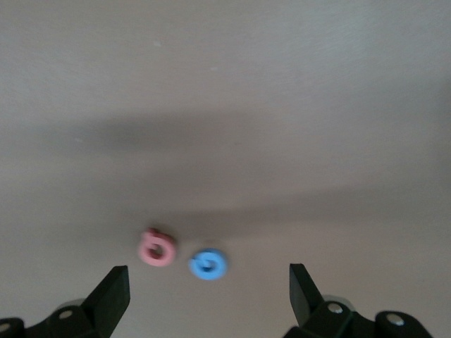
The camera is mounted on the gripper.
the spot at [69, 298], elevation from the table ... 0.000 m
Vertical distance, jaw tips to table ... 0.094 m
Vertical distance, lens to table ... 0.234 m
